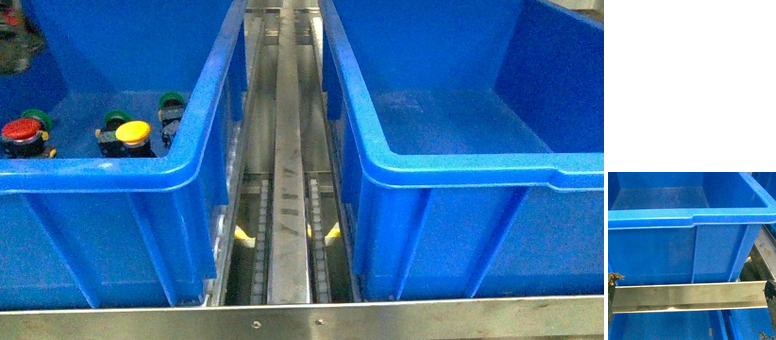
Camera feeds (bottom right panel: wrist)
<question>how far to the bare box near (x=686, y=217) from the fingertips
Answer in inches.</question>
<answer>Distance is 5 in.</answer>
